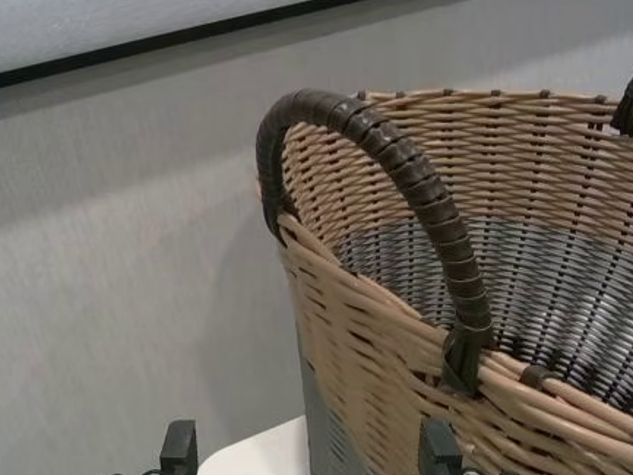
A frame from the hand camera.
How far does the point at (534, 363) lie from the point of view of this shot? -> 57.1 cm.
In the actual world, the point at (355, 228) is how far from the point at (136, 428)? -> Roughly 34.6 cm in a straight line.
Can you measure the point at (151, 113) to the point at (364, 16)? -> Roughly 24.5 cm in a straight line.
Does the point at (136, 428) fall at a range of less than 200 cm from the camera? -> yes
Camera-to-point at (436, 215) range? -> About 18.7 cm.
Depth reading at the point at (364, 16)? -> About 60.6 cm from the camera.
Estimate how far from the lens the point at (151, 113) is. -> Approximately 52.1 cm.
